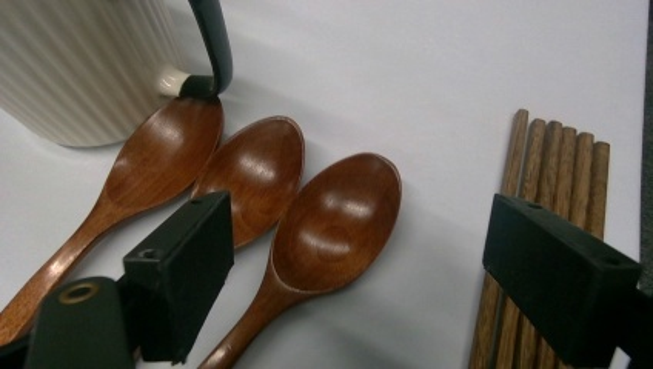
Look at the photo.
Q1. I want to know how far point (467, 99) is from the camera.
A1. roughly 18.7 centimetres

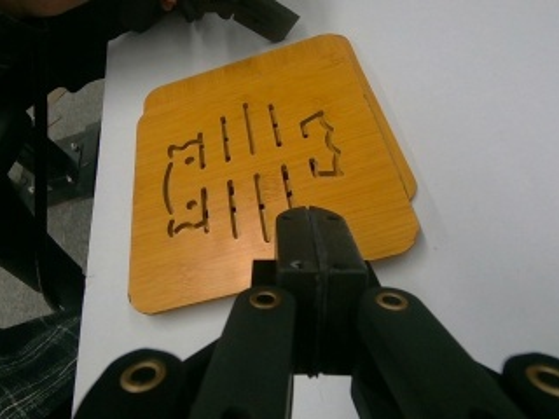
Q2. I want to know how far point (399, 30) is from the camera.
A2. roughly 25.1 centimetres

